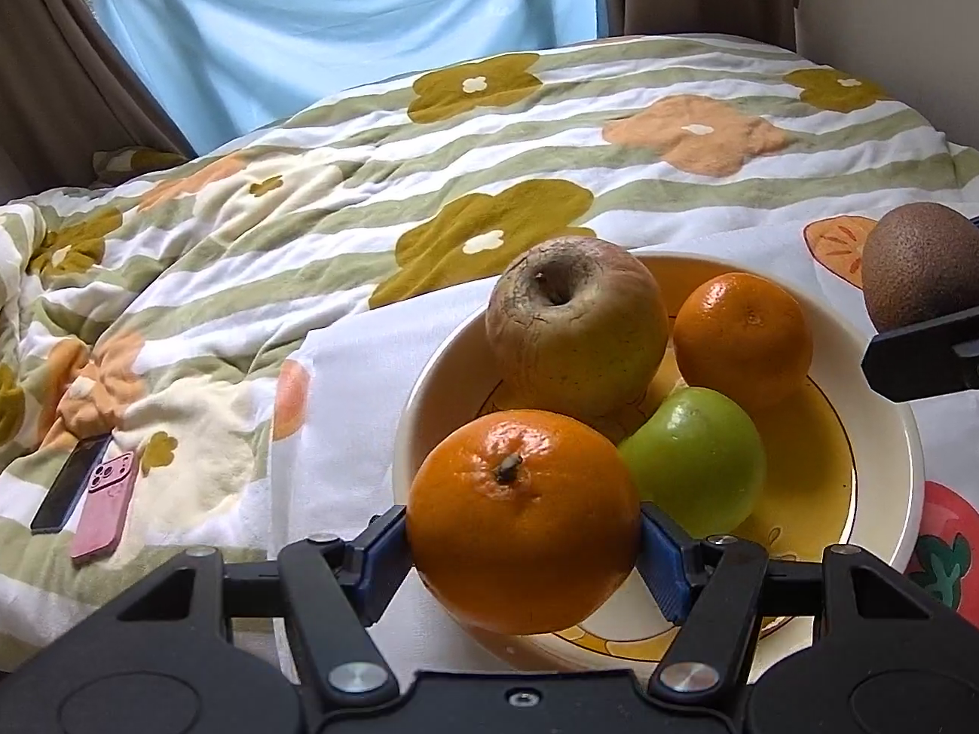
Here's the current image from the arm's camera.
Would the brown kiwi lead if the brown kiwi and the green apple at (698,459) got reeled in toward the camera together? yes
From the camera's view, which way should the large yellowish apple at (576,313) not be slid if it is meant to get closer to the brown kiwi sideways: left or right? left
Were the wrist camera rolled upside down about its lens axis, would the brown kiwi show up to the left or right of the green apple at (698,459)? left
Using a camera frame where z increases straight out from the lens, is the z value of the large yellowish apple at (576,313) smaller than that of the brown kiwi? no
